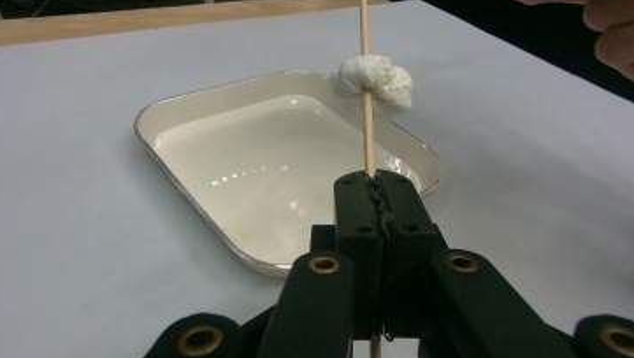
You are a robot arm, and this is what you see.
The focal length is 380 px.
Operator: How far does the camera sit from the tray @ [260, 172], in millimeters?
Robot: 238 mm
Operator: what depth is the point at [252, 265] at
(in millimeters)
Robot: 174 mm
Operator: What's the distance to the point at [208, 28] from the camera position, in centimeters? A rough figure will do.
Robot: 38 cm
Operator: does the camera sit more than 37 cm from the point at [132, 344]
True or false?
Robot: False
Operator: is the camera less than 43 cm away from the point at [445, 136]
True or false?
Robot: True
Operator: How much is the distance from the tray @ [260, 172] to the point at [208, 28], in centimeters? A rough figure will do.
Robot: 22 cm
